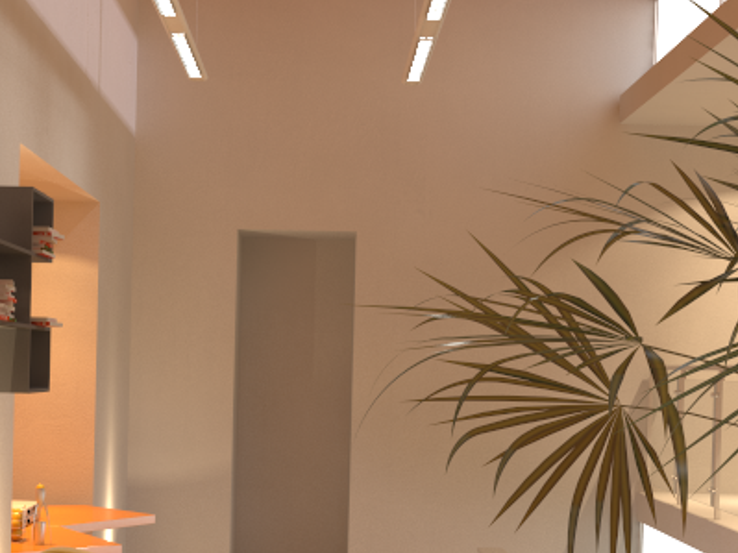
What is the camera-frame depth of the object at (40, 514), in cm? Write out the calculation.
Edge pixels: (42, 483), (40, 546)
Physical size across the view ~ 30.1 cm
Apparent size = sqrt((42 - 40)**2 + (546 - 483)**2) = 63 px
Focal length ~ 1640 px
Distance from the camera = focal length * physical size / apparent size = 1640 * 30.1 / 63 = 783.6 cm
